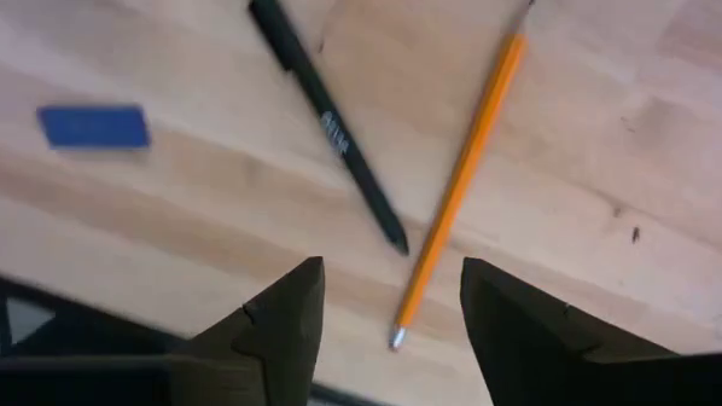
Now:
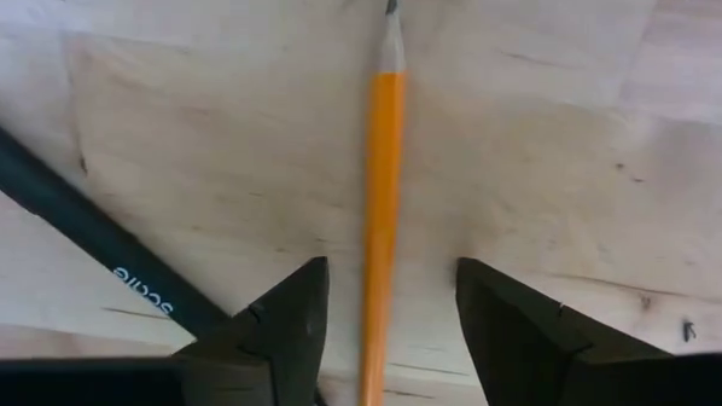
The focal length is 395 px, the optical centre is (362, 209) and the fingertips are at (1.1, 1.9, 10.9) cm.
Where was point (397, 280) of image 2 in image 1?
[480, 165]
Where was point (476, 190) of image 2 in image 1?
[539, 116]
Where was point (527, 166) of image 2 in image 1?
[573, 106]
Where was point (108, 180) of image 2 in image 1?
[332, 59]
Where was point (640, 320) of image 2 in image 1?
[610, 221]
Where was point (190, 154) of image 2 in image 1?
[386, 55]
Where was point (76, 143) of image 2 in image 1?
[322, 34]
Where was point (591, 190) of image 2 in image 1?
[603, 130]
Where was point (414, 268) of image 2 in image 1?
[496, 159]
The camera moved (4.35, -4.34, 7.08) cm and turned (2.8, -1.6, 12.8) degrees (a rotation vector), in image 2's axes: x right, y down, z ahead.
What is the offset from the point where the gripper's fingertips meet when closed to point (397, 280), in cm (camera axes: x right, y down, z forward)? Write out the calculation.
In image 1: (480, 165)
Lens distortion: small
Corrected for the turn = (480, 165) rotated by (-2.8, 1.6, -12.8) degrees = (481, 158)
Shift in y = 158 - 280 = -122 px
Pixels from centre = 158 - 209 = -51 px
Depth = (focal length * move down - pixels from centre * move ahead) / shift = (395 * (-4.34) - (-51) * 7.08) / (-122) = (-1714.3 - (-361.08)) / (-122) = -1353.22 / (-122) = 11.1 cm
Right of the camera = (x - centre x) * depth / focal length = (397 - 362) * 11.1 / 395 = 1.0 cm
Down from the camera = (y - centre y) * depth / focal length = (280 - 209) * 11.1 / 395 = 2.0 cm
Offset = (right, down, depth) - fingertips = (1.0, 2.0, 11.1) - (1.1, 1.9, 10.9) = (-0.1, 0.1, 0.2) cm
Is that point where the fingertips would close? yes
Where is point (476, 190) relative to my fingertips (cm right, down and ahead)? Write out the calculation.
In image 1: (539, 116)
Lens distortion: small
Corrected for the turn = (539, 116) rotated by (-2.8, 1.6, -12.8) degrees = (527, 97)
Shift in y = 97 - 190 = -93 px
Pixels from centre = 97 - 209 = -112 px
Depth = (focal length * move down - pixels from centre * move ahead) / shift = (395 * (-4.34) - (-112) * 7.08) / (-93) = (-1714.3 - (-792.96)) / (-93) = -921.34 / (-93) = 9.9 cm
Right of the camera = (x - centre x) * depth / focal length = (476 - 362) * 9.9 / 395 = 2.9 cm
Down from the camera = (y - centre y) * depth / focal length = (190 - 209) * 9.9 / 395 = -0.5 cm
Offset = (right, down, depth) - fingertips = (2.9, -0.5, 9.9) - (1.1, 1.9, 10.9) = (1.8, -2.4, -1.0) cm
Is that point where the fingertips would close? no
